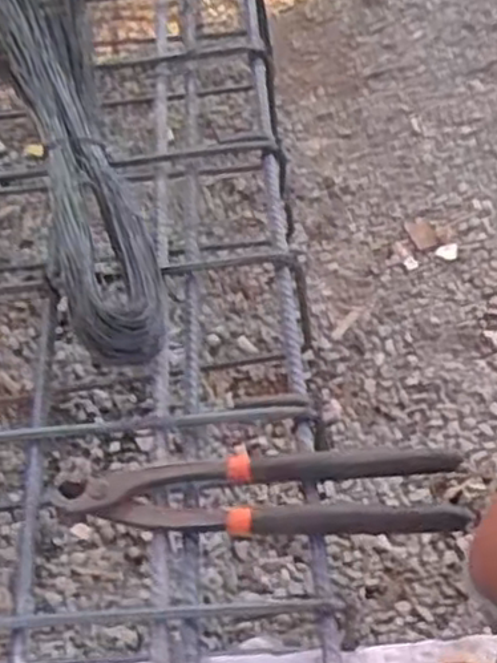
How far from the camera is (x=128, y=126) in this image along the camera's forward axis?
1017mm

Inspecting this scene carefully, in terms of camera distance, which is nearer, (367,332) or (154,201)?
(367,332)

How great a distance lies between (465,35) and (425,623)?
72.0 cm

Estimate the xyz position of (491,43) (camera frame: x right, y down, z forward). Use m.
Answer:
(0.288, -0.342, 1.062)

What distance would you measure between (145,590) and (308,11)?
2.507 feet

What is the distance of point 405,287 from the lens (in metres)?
0.852

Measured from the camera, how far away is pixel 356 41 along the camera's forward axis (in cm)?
107.2

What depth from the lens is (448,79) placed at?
1.026 metres

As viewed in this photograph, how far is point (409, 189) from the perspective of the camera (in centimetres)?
92.9

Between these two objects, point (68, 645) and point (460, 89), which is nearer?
point (68, 645)

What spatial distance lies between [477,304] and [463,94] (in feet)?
0.983

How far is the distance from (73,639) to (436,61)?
2.485 feet

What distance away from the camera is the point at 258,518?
18.67 inches

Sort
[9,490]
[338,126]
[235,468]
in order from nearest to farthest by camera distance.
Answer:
[235,468]
[9,490]
[338,126]

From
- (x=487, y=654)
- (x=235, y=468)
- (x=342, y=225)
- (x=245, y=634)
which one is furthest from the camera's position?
(x=342, y=225)

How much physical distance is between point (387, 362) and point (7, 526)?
1.182ft

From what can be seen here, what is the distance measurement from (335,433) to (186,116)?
1.404 ft

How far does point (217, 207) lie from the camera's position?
926 mm

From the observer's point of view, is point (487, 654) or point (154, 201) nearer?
point (487, 654)

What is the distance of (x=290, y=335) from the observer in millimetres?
824

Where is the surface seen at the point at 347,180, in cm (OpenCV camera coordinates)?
(10.5, -16.1, 94.5)

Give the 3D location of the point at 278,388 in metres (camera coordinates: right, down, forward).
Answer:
(0.027, 0.052, 0.807)

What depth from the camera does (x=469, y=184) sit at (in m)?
0.921
